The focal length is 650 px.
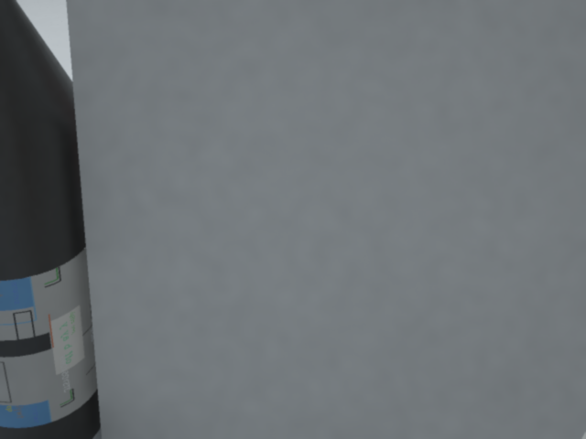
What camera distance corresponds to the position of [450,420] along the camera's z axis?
0.998 feet

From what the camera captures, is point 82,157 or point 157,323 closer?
point 82,157

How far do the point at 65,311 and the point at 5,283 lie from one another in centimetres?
4.1

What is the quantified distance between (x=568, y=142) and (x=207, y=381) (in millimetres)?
232

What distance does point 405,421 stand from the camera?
0.316 m

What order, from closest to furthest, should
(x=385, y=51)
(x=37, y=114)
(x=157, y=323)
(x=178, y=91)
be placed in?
(x=385, y=51), (x=178, y=91), (x=37, y=114), (x=157, y=323)

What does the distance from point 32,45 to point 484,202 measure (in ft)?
0.704

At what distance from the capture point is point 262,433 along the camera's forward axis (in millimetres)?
366

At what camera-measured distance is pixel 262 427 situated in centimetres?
36.3

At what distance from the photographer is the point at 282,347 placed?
12.82 inches

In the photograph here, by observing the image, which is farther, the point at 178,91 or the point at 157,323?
the point at 157,323

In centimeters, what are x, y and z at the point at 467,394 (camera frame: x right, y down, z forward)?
(7.8, 7.9, 29.2)

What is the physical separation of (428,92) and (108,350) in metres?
0.252

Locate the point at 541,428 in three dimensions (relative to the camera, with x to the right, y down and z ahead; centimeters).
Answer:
(10.9, 9.2, 28.5)

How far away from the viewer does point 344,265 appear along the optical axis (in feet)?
0.936

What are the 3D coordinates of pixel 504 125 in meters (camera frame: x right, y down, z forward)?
(0.074, -0.033, 0.228)

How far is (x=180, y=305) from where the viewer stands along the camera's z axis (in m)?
0.341

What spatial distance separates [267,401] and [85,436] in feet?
0.506

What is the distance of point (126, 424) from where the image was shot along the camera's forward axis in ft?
1.370

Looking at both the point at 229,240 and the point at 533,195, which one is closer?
the point at 533,195

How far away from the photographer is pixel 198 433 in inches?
15.38

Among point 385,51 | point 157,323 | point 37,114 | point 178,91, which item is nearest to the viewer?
point 385,51

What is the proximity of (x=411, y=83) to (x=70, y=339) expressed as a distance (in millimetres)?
253
